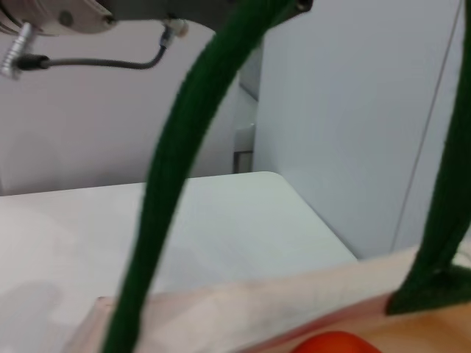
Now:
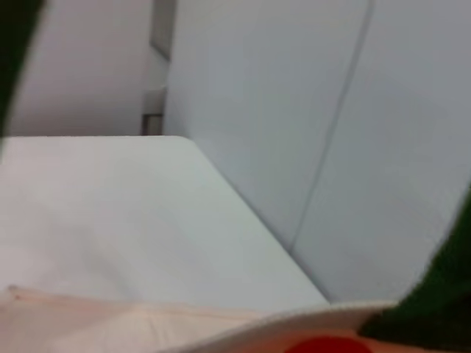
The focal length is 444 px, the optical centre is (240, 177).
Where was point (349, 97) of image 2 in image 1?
[431, 131]
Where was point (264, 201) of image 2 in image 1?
[354, 233]
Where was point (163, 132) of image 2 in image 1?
[253, 167]
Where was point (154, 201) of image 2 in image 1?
[249, 236]
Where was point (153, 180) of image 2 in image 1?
[246, 216]
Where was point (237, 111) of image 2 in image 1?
[322, 147]
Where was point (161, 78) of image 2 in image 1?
[250, 117]
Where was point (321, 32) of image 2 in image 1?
[400, 71]
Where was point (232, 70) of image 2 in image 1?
[315, 108]
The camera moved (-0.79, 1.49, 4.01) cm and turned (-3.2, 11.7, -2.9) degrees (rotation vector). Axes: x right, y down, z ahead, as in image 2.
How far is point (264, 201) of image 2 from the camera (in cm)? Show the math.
Match in image 1: (354, 233)
Lens distortion: small
Without the rotation = (354, 233) rotated by (3.2, -11.7, 2.9) degrees = (258, 210)
Shift in y = 210 - 201 = 9 px, too small to triangulate
Depth: about 60.8 cm
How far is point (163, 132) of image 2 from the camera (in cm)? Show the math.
Match in image 1: (253, 167)
Lens distortion: small
Without the rotation = (253, 167) rotated by (3.2, -11.7, 2.9) degrees = (163, 140)
Shift in y = 140 - 132 = 8 px, too small to triangulate
Depth: about 93.2 cm
